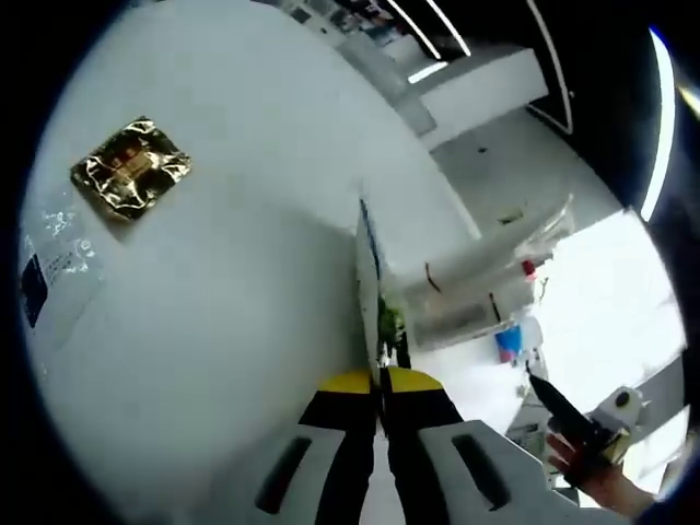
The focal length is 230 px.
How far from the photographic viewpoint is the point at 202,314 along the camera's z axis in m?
0.08

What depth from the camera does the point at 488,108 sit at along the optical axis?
1.94m

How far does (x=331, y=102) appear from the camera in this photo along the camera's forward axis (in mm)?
300

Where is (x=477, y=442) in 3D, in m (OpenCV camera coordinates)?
(0.030, 0.050, 0.047)

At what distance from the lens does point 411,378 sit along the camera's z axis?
0.309 ft

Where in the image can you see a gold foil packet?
[129,167]

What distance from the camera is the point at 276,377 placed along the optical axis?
9.6 centimetres

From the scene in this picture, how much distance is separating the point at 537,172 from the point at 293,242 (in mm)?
3030

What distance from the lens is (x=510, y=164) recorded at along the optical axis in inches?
91.64

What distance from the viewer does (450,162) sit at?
289.4 centimetres

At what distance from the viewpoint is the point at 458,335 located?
0.19m

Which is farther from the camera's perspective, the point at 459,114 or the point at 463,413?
the point at 459,114

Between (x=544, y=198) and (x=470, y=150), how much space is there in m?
1.25

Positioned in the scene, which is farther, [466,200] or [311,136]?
[466,200]

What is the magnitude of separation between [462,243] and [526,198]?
2.23 m

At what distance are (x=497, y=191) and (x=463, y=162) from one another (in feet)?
2.27

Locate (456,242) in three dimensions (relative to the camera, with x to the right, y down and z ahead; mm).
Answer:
(221, -71, 582)
